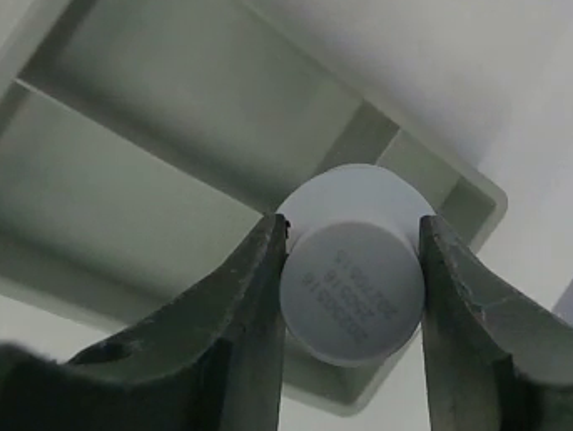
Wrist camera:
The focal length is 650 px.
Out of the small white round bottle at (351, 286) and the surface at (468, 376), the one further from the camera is the small white round bottle at (351, 286).
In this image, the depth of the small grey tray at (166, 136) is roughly 0.284 metres.
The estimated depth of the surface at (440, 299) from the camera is 0.113 metres.
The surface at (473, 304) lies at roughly 0.091 metres from the camera.
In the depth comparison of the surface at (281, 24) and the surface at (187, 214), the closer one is the surface at (281, 24).
